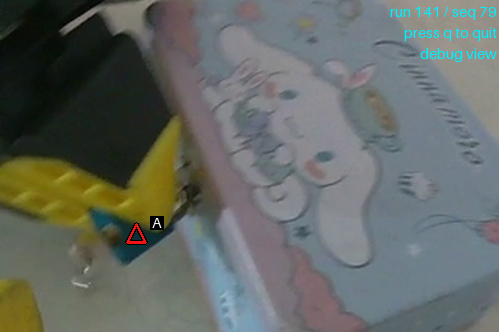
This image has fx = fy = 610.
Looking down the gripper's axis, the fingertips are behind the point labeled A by 4.1 inches.
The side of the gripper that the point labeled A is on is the left.
